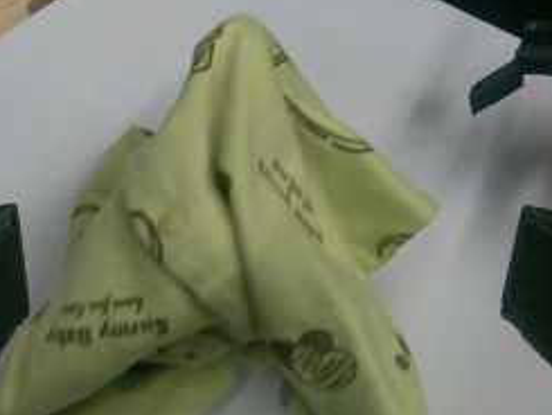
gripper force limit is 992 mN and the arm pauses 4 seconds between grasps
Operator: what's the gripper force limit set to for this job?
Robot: the gripper force limit is 992 mN.
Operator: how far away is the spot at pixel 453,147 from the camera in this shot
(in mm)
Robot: around 396 millimetres
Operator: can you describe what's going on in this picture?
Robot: a crumpled yellow-green piece of fabric with dark printed drawings and lettering sits on a pale, plain surface. dark gripper parts poke in at the left and right edges, and another dark piece shows at the top right.
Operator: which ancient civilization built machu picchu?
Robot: the inca
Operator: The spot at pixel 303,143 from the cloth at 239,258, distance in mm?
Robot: around 70 millimetres
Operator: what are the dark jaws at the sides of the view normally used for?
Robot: gripping and picking things up
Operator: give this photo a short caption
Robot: a rumpled, printed green fabric item lying between a gripper's dark jaws.
